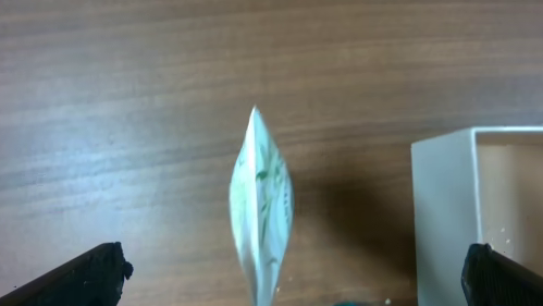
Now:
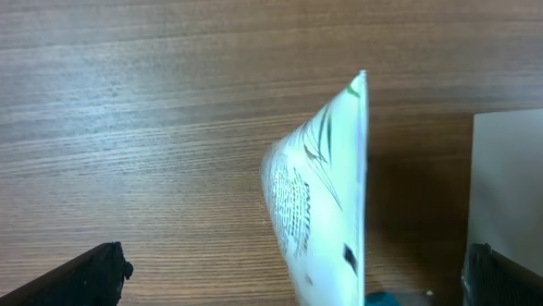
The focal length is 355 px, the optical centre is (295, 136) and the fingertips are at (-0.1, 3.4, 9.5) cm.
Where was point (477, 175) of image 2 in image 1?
[416, 194]
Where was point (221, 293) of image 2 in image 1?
out of view
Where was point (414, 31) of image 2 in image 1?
[356, 79]
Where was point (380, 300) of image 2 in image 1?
out of view
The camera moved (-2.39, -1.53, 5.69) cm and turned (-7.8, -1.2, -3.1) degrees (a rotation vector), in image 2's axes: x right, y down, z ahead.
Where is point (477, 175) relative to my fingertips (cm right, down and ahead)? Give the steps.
Same point in image 1: (416, 194)
Lens distortion: small
Corrected for the turn = (416, 194) rotated by (7.8, 1.2, 3.1) degrees = (421, 152)
Parallax in x = 421 - 477 = -56 px
Pixels from centre = 421 - 295 = 126 px
Depth = (focal length * move right - pixels from centre * move ahead) / parallax = (355 * (-2.39) - 126 * 5.69) / (-56) = (-848.45 - 716.94) / (-56) = -1565.39 / (-56) = 28.0 cm
Right of the camera: about 14.5 cm
Down from the camera: about 3.2 cm
Offset = (right, down, depth) - fingertips = (14.5, 3.2, 28.0) - (-0.1, 3.4, 9.5) = (14.6, -0.2, 18.5) cm
Is that point where the fingertips would close? no
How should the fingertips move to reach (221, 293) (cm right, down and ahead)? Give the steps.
Same point in image 1: out of view, so can't triangulate
Depth: about 27.8 cm
Right of the camera = (x - centre x) * depth / focal length = (221 - 295) * 27.8 / 355 = -5.8 cm
Down from the camera = (y - centre y) * depth / focal length = (293 - 136) * 27.8 / 355 = 12.3 cm
Offset = (right, down, depth) - fingertips = (-5.8, 12.3, 27.8) - (-0.1, 3.4, 9.5) = (-5.7, 8.9, 18.3) cm
Is that point where the fingertips would close? no
